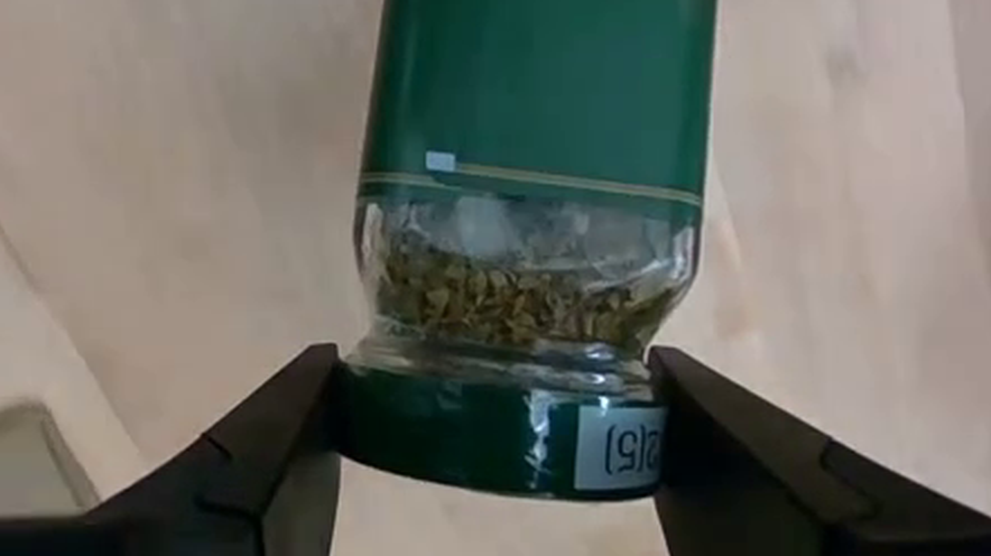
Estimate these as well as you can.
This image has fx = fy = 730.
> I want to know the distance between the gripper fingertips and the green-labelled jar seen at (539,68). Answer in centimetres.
5 cm
